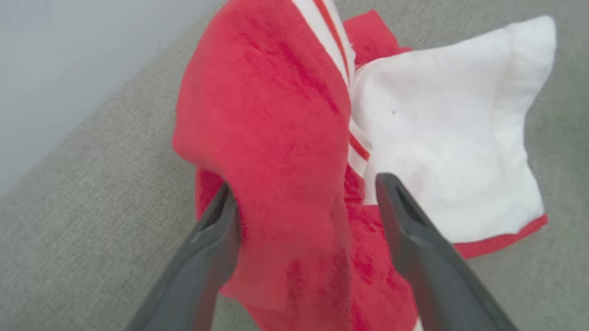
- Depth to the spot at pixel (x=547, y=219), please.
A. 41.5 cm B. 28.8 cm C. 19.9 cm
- C
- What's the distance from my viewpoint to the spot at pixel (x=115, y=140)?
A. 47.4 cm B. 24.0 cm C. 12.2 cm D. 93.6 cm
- B
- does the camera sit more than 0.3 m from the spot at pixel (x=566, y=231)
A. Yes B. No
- B
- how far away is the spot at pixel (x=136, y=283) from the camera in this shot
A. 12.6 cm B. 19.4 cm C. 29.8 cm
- B
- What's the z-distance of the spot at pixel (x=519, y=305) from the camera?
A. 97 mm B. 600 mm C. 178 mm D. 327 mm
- C
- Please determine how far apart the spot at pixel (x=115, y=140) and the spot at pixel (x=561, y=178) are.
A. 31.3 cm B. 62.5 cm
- A
